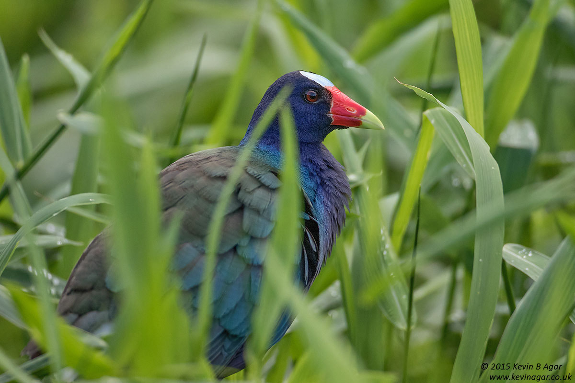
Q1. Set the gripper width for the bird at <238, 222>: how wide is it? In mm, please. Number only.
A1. 107

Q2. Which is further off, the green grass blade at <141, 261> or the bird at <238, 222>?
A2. bird

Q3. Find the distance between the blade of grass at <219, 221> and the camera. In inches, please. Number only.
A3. 16.6

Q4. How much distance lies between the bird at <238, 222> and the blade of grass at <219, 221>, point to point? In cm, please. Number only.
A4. 8.0

